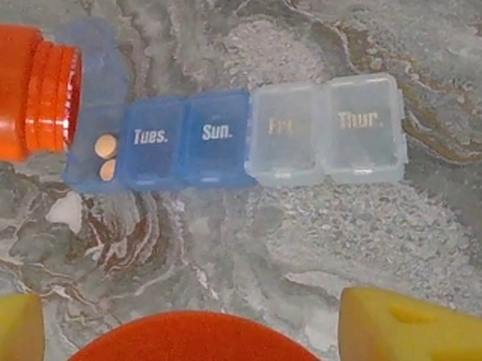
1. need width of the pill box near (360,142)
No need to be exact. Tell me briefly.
My estimate is 3 centimetres.
